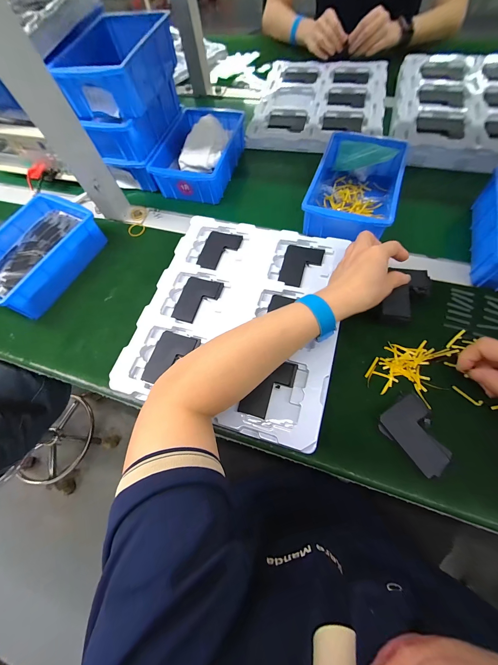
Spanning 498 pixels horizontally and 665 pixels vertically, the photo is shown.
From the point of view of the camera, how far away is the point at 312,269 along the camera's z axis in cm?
40.3

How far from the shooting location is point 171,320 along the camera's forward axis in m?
0.377

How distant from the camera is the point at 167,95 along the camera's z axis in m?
0.485

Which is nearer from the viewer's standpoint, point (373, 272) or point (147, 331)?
point (373, 272)

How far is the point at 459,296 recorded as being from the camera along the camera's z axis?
0.372 metres

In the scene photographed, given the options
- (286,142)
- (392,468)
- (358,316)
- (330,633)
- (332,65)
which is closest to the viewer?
(330,633)

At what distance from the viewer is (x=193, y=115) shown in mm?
546

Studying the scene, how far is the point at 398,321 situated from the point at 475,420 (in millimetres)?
146

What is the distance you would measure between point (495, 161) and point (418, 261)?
0.957 feet

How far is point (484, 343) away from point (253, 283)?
28.7 cm

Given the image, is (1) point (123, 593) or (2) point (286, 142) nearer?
(1) point (123, 593)

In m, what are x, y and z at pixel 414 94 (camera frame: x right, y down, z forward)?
(0.360, -0.517, 0.552)

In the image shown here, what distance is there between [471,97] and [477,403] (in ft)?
2.171

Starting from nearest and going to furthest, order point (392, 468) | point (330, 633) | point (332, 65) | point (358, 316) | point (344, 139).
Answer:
point (330, 633)
point (392, 468)
point (358, 316)
point (344, 139)
point (332, 65)

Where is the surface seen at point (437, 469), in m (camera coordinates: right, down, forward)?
(0.206, 0.151, 0.278)

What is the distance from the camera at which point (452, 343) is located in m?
0.345

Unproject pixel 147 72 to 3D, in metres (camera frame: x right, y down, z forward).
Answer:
(-0.164, -0.422, 0.411)

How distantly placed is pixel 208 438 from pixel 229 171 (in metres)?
0.499

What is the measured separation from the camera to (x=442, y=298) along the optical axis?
375mm

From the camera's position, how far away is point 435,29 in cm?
76.6

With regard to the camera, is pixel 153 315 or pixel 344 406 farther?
pixel 153 315

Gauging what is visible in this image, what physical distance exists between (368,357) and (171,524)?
0.969ft

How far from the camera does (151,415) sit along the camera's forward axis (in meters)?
0.232
